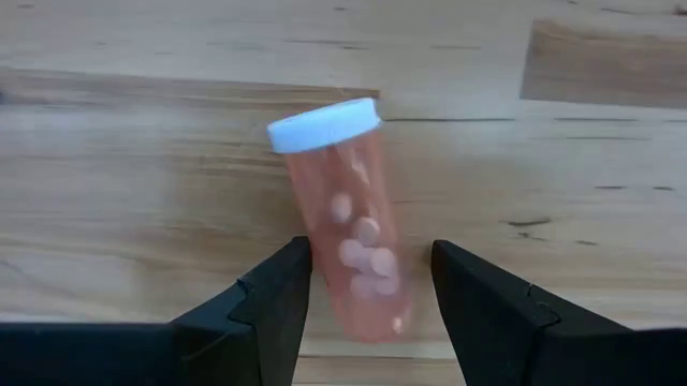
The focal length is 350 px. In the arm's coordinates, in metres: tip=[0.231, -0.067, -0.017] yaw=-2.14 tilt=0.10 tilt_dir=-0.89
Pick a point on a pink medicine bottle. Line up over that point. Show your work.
Pink medicine bottle: at (349, 232)
Going straight down, the gripper lands at: (377, 256)
Error right in the image: about -0.009 m
Error up in the image: about 0.010 m
Image right, in the arm's axes = (cos(yaw), sin(yaw)) = (cos(-2.14), sin(-2.14)) = (-0.539, -0.842)
Image up, in the arm's axes = (-sin(yaw), cos(yaw)) = (0.842, -0.539)
Move = error right * image right + error up * image up = -0.009 * (-0.539, -0.842) + 0.010 * (0.842, -0.539) = (0.013, 0.002) m
Goal = tip + move = (0.231, -0.067) + (0.013, 0.002) = (0.244, -0.065) m
Distance to move = sqrt(0.013^2 + 0.002^2) = 0.013 m
Lined up to begin with (within 0.02 m)? 0.013 < 0.02, so yes
